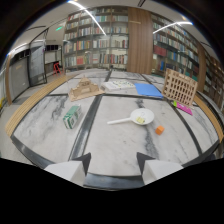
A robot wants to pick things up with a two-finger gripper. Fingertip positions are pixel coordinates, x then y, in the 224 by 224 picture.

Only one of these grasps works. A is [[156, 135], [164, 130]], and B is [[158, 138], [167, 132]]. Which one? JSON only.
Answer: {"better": "A", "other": "slips"}

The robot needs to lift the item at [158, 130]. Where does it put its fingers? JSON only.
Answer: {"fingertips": [[153, 128], [164, 134]]}

